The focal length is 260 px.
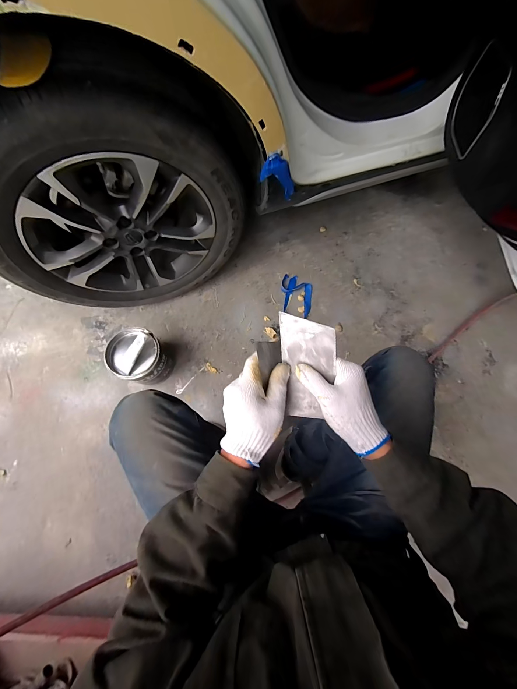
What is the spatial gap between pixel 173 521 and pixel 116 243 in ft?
2.080

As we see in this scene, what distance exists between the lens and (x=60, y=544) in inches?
28.85

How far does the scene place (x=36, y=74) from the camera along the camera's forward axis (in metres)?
0.357

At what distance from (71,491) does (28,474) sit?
14.0 cm

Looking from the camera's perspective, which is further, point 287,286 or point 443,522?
point 287,286

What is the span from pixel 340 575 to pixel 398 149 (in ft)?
3.082

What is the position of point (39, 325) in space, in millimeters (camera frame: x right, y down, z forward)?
(-763, -66, 918)

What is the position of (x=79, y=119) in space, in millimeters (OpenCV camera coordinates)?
(-274, -343, 401)

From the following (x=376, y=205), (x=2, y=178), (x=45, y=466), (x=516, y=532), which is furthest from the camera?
(x=376, y=205)

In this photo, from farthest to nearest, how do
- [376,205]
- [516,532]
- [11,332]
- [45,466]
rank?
1. [376,205]
2. [11,332]
3. [45,466]
4. [516,532]

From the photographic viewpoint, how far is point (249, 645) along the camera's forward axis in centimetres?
22.9

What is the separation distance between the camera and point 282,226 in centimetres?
104.3

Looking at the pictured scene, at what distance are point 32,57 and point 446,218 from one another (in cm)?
127.2

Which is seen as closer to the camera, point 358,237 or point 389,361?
point 389,361

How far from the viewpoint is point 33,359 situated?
2.902ft

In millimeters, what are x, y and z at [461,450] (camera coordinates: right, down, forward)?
(642, 334, 829)

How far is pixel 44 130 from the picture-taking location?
39.3 cm

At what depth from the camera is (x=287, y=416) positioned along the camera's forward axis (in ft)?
1.236

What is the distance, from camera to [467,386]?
875 millimetres

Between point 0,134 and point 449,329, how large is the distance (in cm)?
120.9

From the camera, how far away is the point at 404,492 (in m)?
0.309

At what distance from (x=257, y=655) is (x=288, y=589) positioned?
0.062 metres
